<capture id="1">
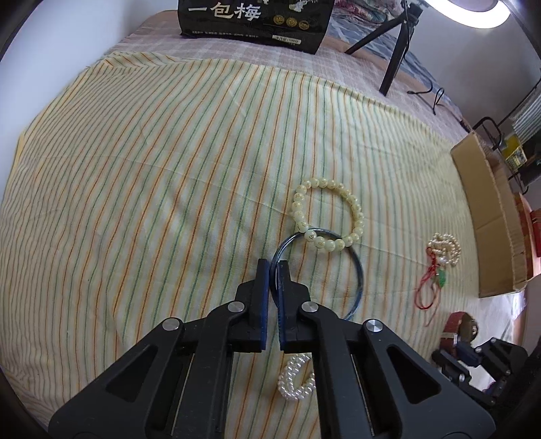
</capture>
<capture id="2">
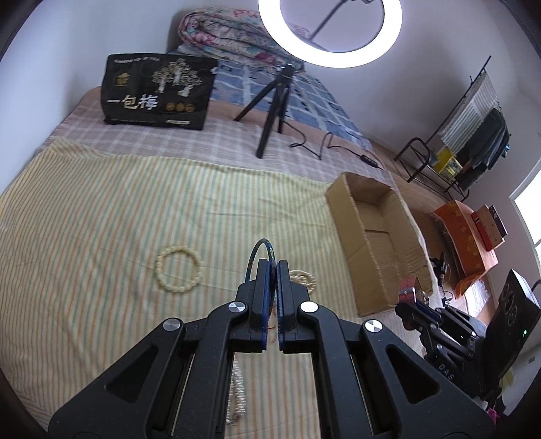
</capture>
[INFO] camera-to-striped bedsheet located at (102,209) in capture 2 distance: 211mm
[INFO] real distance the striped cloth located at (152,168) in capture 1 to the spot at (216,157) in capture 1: 48mm
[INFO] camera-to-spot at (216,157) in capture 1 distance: 144mm
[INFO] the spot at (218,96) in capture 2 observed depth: 526mm
